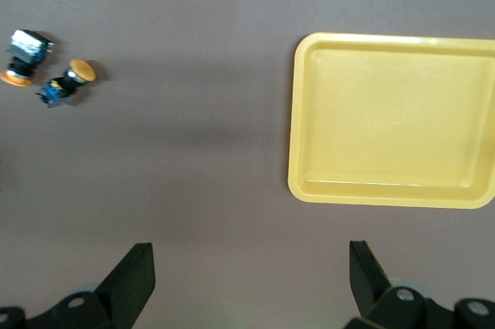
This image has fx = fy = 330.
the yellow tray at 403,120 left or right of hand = right
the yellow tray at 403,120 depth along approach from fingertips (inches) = 14.4
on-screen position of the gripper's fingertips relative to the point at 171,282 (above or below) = above
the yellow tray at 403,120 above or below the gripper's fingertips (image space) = above
